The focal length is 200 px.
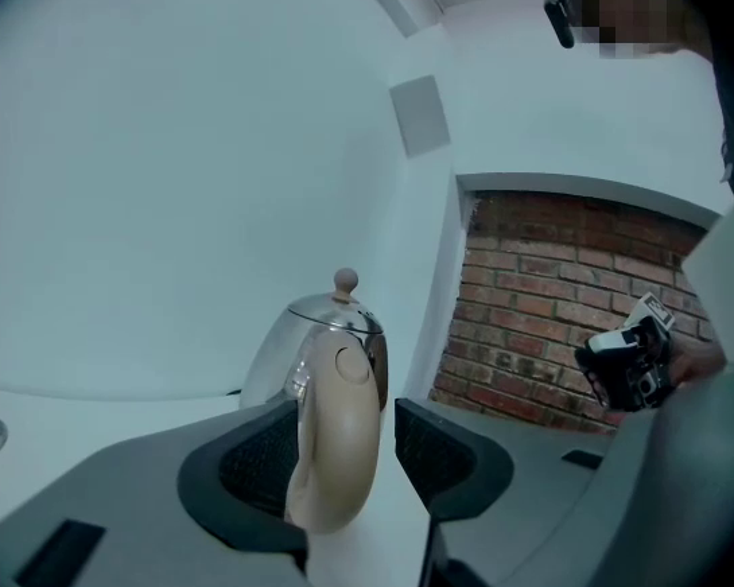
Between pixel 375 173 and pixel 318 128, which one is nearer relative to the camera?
pixel 318 128

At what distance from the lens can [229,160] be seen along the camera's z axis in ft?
0.70

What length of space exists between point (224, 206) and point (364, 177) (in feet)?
1.06

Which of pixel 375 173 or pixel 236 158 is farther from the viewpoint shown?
pixel 375 173

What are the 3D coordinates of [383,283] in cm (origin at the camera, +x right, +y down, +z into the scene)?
(4.4, -2.8, 55.0)

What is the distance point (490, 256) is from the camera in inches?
22.80

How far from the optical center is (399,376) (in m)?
0.47

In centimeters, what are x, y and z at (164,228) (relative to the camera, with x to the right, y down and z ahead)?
(-23.4, -8.1, 16.7)

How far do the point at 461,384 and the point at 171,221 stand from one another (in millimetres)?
728

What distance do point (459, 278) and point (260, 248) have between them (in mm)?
563

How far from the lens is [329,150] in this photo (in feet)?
1.14

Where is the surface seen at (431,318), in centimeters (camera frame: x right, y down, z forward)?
(16.6, 6.3, 51.1)

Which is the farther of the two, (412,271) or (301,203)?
(412,271)

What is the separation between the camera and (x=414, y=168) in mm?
565

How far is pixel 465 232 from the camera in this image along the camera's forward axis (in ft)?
2.05

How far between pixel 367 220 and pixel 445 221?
202 millimetres

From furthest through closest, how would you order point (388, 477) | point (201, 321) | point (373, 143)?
point (373, 143) > point (201, 321) > point (388, 477)

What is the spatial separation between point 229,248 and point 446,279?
0.52 metres

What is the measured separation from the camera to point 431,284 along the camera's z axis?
18.89 inches

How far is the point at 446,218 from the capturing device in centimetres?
50.8

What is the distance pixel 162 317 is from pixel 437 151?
2.397ft

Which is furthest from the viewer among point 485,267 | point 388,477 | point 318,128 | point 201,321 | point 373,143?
point 485,267

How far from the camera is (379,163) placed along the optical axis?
0.48 m
